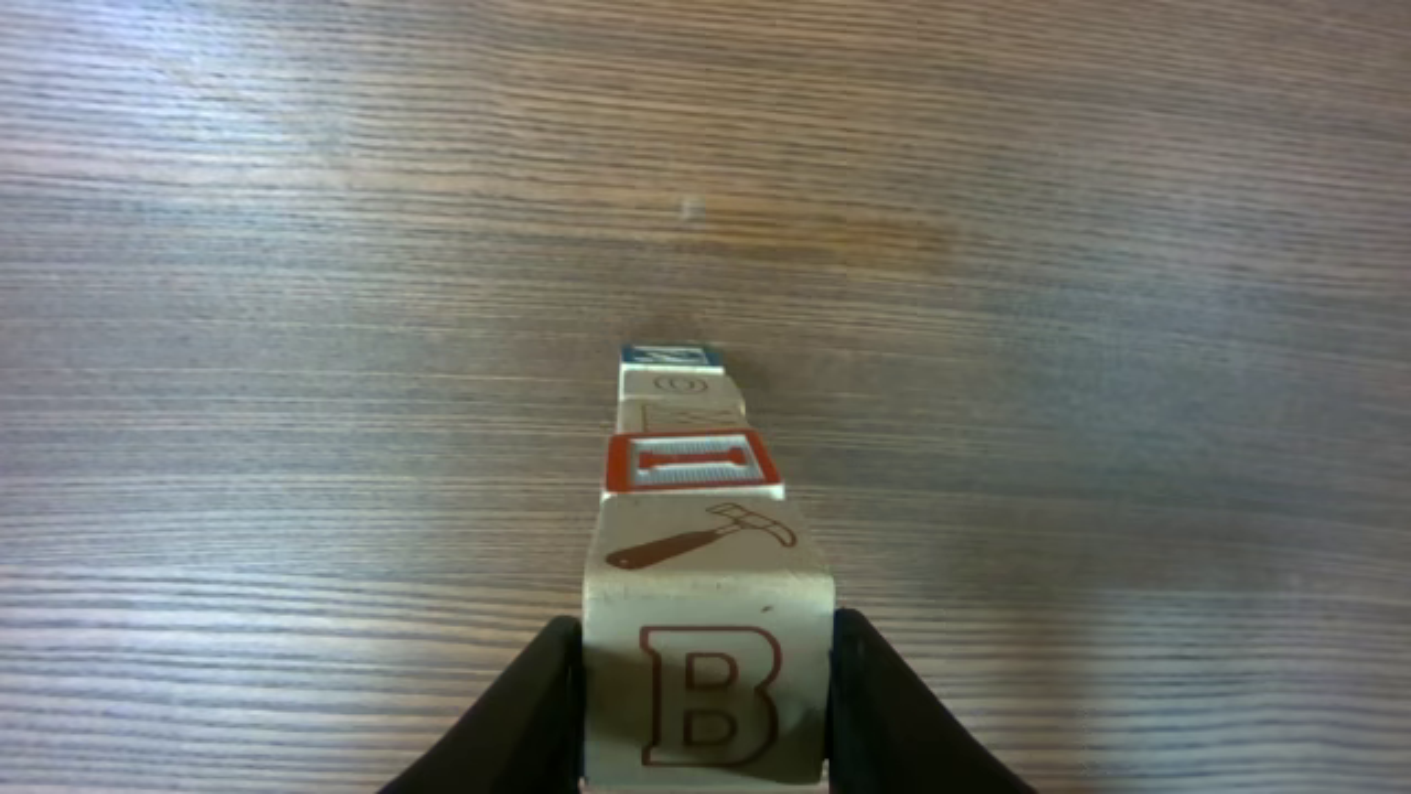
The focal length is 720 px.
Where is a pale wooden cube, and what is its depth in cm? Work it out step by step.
Pixel: (708, 583)
Edges: (585, 642), (830, 642)
Span in pixels = 830 - 585 = 245 px
Real span ≈ 3.0 cm
Depth = focal length × real span / span in pixels = 720 × 3.0 / 245 = 8.8 cm
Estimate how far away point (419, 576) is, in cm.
24.2
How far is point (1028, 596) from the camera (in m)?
0.27
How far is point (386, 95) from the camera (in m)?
0.20
